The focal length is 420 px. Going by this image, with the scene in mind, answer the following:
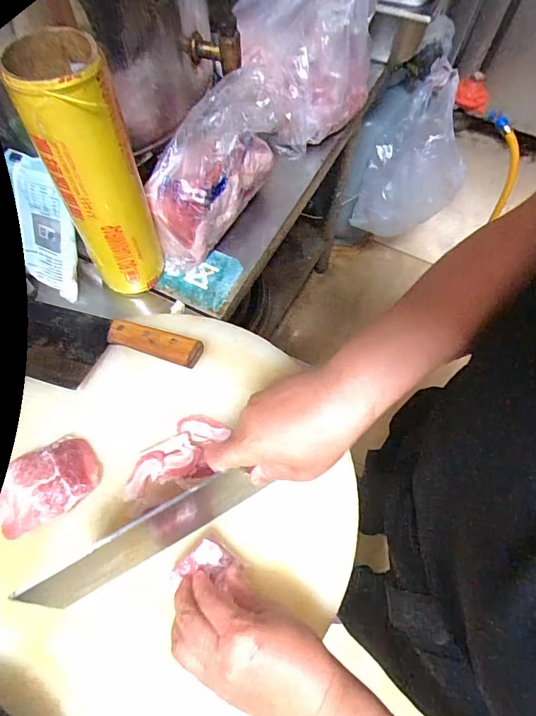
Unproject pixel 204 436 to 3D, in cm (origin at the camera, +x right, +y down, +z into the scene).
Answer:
(-6.8, 8.4, 43.9)

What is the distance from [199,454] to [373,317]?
1.173 metres

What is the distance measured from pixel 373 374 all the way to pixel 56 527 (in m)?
0.348

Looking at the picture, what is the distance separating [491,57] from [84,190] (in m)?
1.344

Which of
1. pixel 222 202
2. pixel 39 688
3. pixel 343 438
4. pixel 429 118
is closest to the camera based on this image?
pixel 343 438

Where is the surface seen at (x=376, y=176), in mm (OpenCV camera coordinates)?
(287, -482, 1128)

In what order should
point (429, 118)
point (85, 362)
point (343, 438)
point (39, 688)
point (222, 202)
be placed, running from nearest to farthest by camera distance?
point (343, 438)
point (39, 688)
point (85, 362)
point (222, 202)
point (429, 118)

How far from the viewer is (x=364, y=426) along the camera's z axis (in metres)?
0.280

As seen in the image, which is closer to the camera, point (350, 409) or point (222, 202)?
point (350, 409)

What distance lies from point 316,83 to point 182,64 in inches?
7.85

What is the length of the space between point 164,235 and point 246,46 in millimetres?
302

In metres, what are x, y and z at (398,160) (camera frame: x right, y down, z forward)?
(0.334, -0.503, 1.087)

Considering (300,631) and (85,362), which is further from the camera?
(85,362)

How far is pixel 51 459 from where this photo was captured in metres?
0.400

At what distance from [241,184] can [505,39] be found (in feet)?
3.760

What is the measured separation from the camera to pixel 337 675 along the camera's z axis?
0.287 meters

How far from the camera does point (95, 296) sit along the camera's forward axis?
59.3cm

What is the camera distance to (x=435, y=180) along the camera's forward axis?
3.587 feet

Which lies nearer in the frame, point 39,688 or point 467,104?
point 39,688

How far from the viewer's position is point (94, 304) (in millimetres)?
593

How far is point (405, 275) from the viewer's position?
5.003ft

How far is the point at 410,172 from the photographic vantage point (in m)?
1.081

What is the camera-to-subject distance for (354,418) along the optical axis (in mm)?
277
